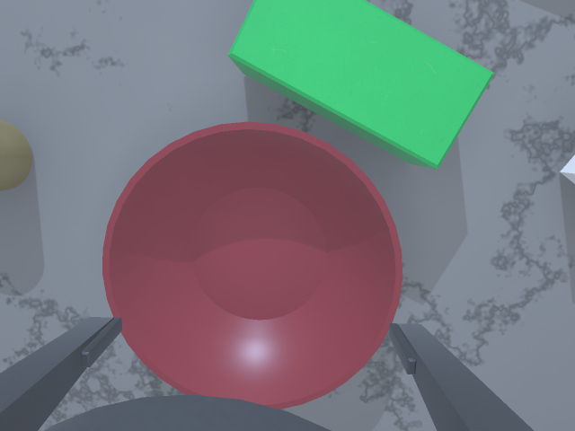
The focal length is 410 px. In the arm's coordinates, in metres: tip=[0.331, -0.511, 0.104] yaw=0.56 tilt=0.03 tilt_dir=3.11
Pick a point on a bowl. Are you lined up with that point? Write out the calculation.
Bowl: pixel (252, 265)
Where the gripper would land: (273, 251)
Offset right in the image ~ -0.011 m
Offset up in the image ~ -0.008 m
Image right, in the arm's axes = (cos(yaw), sin(yaw)) = (cos(0.56), sin(0.56)) = (0.847, 0.531)
Image up, in the arm's axes = (-sin(yaw), cos(yaw)) = (-0.531, 0.847)
Move = offset right * image right + offset up * image up = -0.011 * (0.847, 0.531) + (-0.008) * (-0.531, 0.847) = (-0.005, -0.013) m
Target = tip + move = (0.331, -0.511) + (-0.005, -0.013) = (0.326, -0.524) m
Length of the move = sqrt((-0.005)**2 + (-0.013)**2) = 0.014 m
Lined up (within 0.02 m)? 0.014 < 0.02, so yes
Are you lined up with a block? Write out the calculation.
Block: pixel (363, 73)
Where the gripper would land: (273, 251)
Offset right in the image ~ 0.034 m
Offset up in the image ~ 0.081 m
Image right, in the arm's axes = (cos(yaw), sin(yaw)) = (cos(0.56), sin(0.56)) = (0.847, 0.531)
Image up, in the arm's axes = (-sin(yaw), cos(yaw)) = (-0.531, 0.847)
Move = offset right * image right + offset up * image up = 0.034 * (0.847, 0.531) + 0.081 * (-0.531, 0.847) = (-0.014, 0.087) m
Target = tip + move = (0.331, -0.511) + (-0.014, 0.087) = (0.317, -0.424) m
Length of the move = sqrt((-0.014)**2 + 0.087**2) = 0.088 m
Lined up (within 0.02 m)? 0.088 >= 0.02, so no
